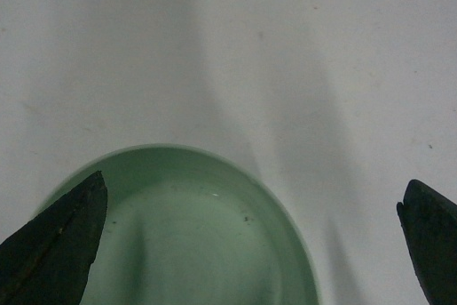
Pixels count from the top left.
Question: How far is the green bowl at (x=198, y=234) from the tool's pointing line, up or down, in the wrist camera image in cm?
Answer: Down 7.4 cm

Question: how far forward along the gripper's axis is the green bowl at (x=198, y=234) relative to the finger tips
(Unit: cm)
Answer: About 4.5 cm

Question: The green bowl at (x=198, y=234), left of the hand or right of it?
Answer: Left

